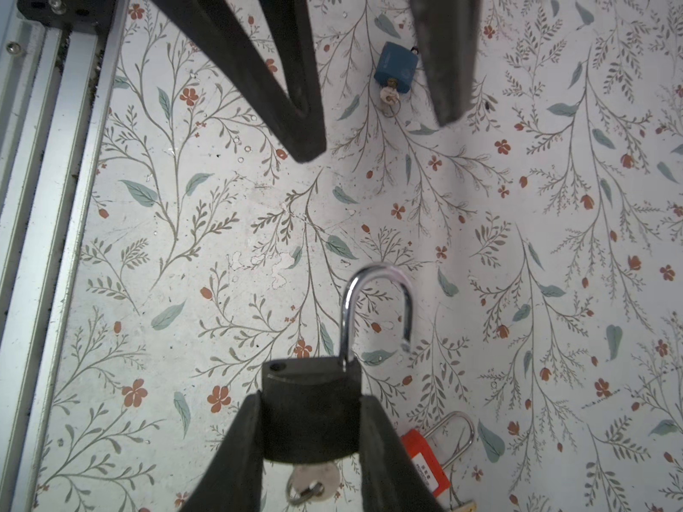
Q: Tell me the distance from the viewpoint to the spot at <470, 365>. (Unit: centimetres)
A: about 27 centimetres
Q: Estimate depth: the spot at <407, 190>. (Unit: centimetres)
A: about 28 centimetres
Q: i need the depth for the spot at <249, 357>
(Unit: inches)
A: about 9 inches
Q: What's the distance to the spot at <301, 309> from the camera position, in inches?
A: about 10 inches
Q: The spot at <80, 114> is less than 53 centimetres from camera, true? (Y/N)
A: Y
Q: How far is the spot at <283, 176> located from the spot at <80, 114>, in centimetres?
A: about 18 centimetres
